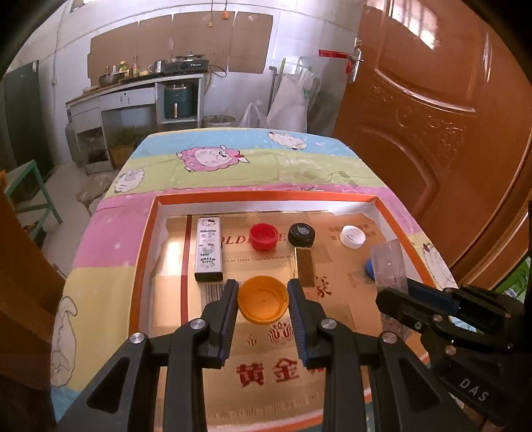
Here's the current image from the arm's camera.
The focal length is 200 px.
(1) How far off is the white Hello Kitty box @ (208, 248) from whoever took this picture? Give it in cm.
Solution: 18.7 cm
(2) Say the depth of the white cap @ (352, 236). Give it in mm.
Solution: 227 mm
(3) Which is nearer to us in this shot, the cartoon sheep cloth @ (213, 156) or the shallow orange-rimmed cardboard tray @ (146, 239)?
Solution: The shallow orange-rimmed cardboard tray
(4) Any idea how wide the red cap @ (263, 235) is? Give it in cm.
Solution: 3.1 cm
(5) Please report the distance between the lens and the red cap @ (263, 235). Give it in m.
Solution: 0.214 m
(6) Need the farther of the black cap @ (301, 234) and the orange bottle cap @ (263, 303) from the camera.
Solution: The black cap
